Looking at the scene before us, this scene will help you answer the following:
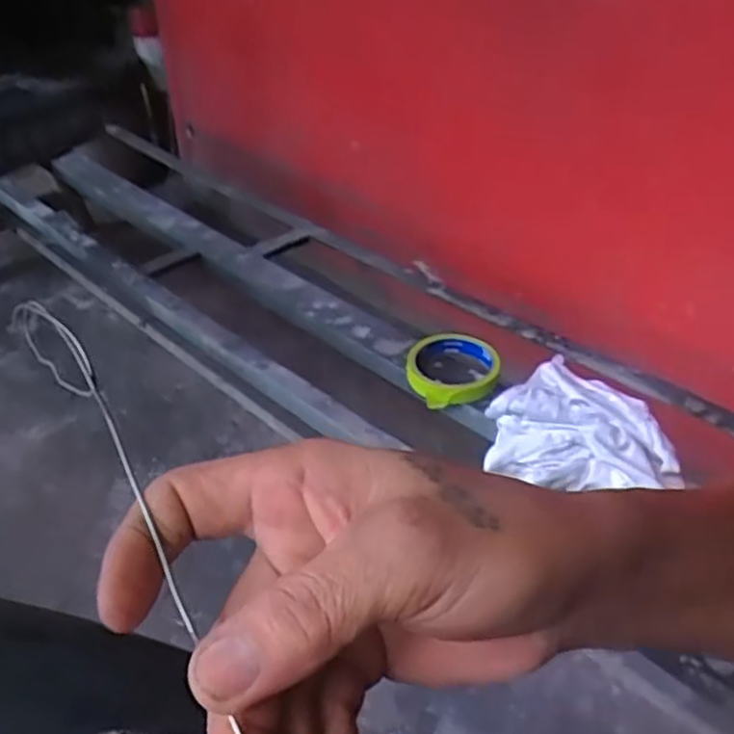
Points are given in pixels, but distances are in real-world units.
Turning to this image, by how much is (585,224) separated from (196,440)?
2.352 ft

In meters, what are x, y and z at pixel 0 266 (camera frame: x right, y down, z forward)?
(-0.857, -0.235, 1.685)

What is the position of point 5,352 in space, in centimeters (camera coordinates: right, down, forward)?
(-72.1, -3.0, 143.8)

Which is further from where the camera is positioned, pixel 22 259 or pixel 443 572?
pixel 22 259

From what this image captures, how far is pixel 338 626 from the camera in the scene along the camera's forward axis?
0.183m

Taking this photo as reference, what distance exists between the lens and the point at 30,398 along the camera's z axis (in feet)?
4.097

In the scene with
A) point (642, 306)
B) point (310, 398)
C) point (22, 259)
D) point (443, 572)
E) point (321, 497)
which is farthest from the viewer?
point (22, 259)

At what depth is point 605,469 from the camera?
593 mm

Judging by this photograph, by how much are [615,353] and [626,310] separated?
0.120 meters

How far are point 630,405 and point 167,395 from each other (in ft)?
3.177

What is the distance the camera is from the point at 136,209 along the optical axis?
3.510 feet

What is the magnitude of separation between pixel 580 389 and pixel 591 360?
138 millimetres

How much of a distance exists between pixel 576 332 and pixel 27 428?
35.26 inches

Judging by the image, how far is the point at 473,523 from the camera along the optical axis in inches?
7.83

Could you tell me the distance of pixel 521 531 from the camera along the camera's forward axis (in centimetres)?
20.1

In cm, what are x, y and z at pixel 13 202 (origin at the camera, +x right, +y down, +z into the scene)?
(-54.9, -25.5, 112.0)

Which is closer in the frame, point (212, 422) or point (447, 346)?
point (447, 346)

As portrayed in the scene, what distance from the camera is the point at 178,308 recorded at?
85.2cm

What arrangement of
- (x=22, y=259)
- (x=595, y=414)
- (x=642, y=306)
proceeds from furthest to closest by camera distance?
(x=22, y=259), (x=642, y=306), (x=595, y=414)

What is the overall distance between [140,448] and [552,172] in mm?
764

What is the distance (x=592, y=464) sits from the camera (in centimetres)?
60.0

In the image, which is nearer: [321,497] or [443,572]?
[443,572]

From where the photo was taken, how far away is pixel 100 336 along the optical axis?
58.43 inches
